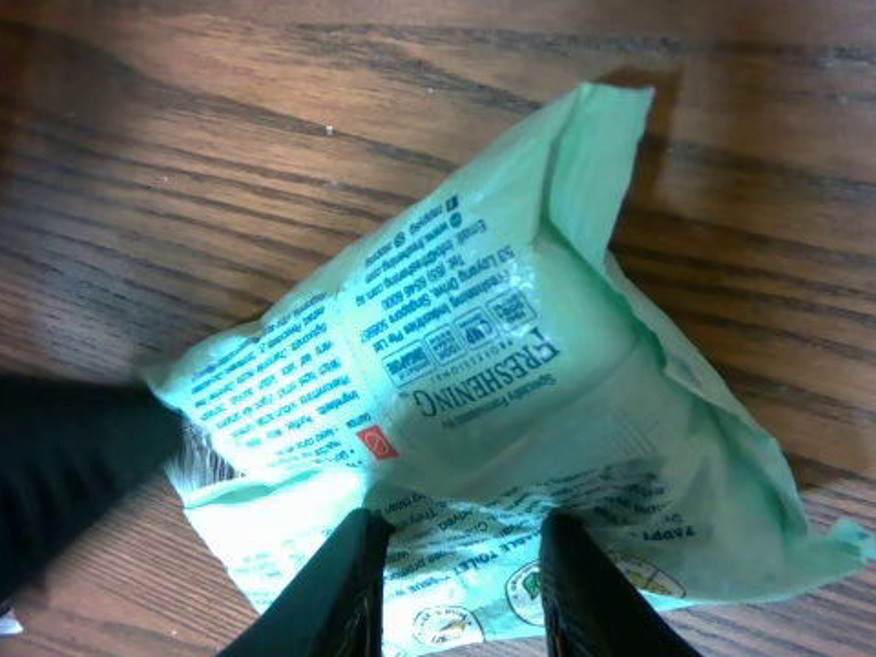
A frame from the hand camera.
In the gripper frame, how far must I translate up or down so I'm aligned with the mint-green packet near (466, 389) in centimetres? 3 cm up.
